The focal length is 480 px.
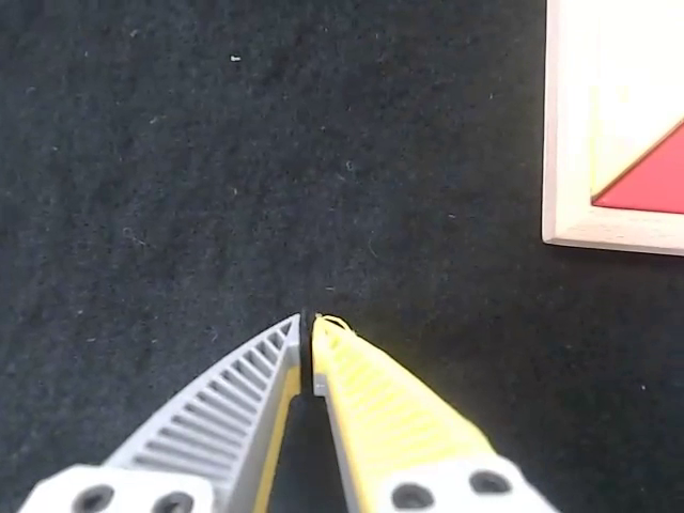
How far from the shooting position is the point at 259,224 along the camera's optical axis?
143mm

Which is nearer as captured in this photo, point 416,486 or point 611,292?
point 416,486

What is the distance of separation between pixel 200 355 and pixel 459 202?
87 millimetres

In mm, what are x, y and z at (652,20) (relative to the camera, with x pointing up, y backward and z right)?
(69, -146, 97)

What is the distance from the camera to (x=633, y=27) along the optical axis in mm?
145

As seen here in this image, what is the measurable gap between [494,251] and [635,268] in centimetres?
4.1

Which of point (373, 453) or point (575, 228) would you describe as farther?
point (575, 228)

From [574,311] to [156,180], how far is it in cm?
12.7

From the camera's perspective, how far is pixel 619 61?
0.144 metres

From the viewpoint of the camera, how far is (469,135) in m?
0.146

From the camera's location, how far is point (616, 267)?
14.1cm

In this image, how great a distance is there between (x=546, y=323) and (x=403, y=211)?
52 mm

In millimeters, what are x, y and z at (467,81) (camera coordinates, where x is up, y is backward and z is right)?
(51, -148, 42)

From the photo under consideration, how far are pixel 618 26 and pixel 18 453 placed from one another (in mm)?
213

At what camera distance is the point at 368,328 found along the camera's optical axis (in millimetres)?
139

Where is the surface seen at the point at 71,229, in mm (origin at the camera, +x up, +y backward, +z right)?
(6, -143, -76)

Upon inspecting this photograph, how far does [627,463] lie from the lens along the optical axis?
134 mm

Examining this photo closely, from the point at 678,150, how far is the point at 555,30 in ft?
0.164

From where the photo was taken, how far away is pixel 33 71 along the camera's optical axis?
150 millimetres

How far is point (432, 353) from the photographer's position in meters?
0.138
